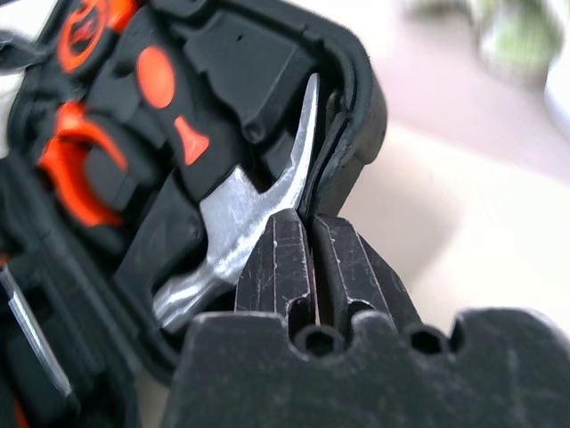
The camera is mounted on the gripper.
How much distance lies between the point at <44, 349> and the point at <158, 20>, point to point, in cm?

Roughly 14.3 cm

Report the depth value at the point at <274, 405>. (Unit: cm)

Roughly 4.1 cm

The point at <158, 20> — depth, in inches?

Roughly 6.1 in

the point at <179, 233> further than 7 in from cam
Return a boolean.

False

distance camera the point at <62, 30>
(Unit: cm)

Roughly 20.1 cm

